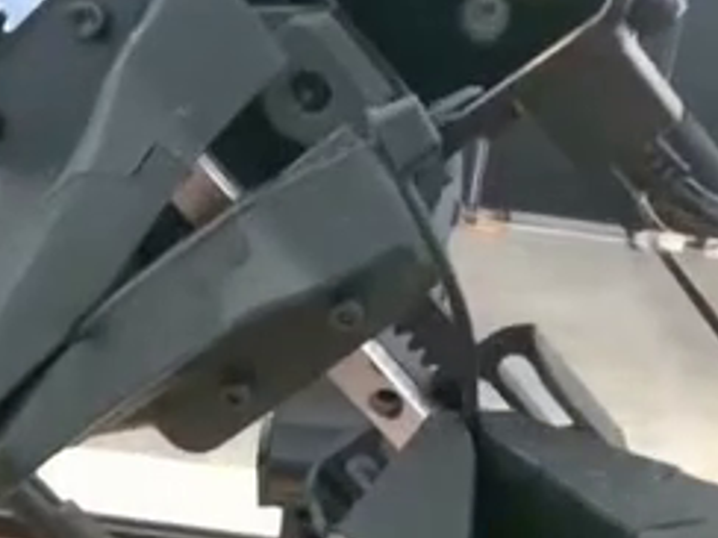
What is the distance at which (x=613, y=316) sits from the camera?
3.785 meters

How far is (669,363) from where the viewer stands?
11.105 feet

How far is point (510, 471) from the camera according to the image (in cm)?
8.5

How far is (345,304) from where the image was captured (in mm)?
151

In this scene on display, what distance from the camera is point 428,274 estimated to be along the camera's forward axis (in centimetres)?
15.1

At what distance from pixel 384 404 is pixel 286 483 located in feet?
1.321

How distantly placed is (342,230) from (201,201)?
0.028m

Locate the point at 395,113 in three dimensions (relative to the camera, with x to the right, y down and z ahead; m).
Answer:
(0.006, -0.027, 0.167)

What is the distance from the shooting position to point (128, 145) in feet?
0.459

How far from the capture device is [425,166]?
0.169 metres

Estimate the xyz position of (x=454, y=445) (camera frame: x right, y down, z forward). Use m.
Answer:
(0.009, 0.017, 0.093)

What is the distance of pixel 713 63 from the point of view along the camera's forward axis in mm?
4475

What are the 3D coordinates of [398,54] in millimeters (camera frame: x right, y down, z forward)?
(7, -40, 177)

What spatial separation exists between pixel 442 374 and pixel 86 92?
8.4cm

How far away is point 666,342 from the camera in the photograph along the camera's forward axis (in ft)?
11.693

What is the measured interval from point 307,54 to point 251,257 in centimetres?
4.1

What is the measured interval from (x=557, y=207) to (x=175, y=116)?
15.727 ft

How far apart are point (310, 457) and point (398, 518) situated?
486mm
